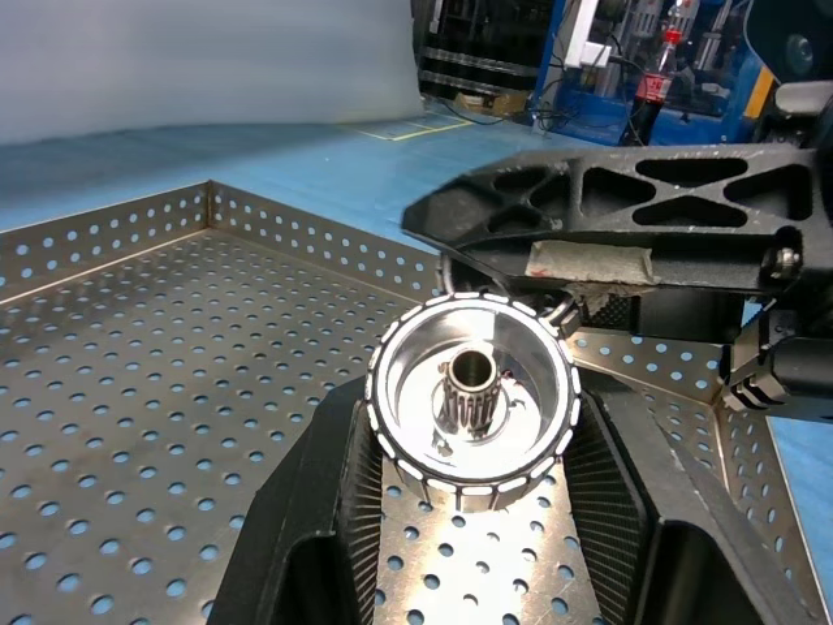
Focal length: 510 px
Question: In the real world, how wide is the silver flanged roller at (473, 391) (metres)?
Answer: around 0.034 m

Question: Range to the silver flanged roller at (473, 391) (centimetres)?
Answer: around 7.9 cm

